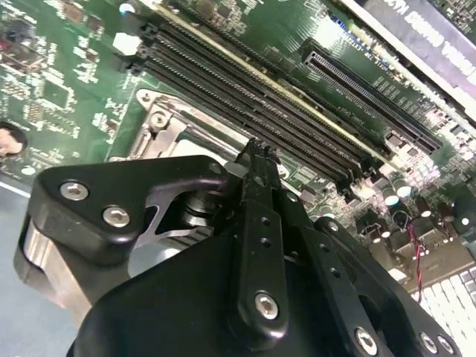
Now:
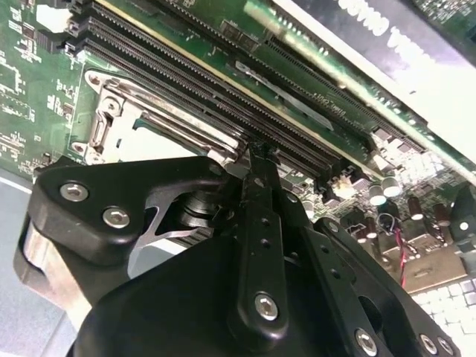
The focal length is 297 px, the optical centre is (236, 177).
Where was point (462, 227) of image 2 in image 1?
[463, 222]
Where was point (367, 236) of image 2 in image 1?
[382, 235]
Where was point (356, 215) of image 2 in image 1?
[371, 217]
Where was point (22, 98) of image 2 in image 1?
[70, 116]
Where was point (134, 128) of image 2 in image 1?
[176, 141]
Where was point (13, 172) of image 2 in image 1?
hidden
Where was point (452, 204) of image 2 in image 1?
[453, 203]
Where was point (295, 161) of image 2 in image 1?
[320, 167]
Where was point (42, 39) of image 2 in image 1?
[114, 61]
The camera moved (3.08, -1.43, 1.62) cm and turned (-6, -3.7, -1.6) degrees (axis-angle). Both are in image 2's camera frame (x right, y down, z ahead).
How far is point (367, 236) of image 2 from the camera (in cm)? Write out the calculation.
Same point in image 1: (382, 235)
Lens distortion: small
Without the rotation = (382, 235) rotated by (6, 3.7, 1.6) degrees = (403, 209)
Parallax in x = 403 − 367 = 36 px
Pixels from centre = 403 − 236 = 167 px
Depth = (focal length × move right − pixels from centre × move ahead) ÷ parallax = (297 × 3.08 − 167 × 1.62) ÷ 36 = (914.76 − 270.54) ÷ 36 = 644.22 ÷ 36 = 17.9 cm
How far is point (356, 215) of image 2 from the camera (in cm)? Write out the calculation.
Same point in image 1: (371, 217)
Lens distortion: small
Without the rotation = (371, 217) rotated by (6, 3.7, 1.6) degrees = (393, 191)
Parallax in x = 393 − 356 = 37 px
Pixels from centre = 393 − 236 = 157 px
Depth = (focal length × move right − pixels from centre × move ahead) ÷ parallax = (297 × 3.08 − 157 × 1.62) ÷ 37 = (914.76 − 254.34) ÷ 37 = 660.42 ÷ 37 = 17.8 cm
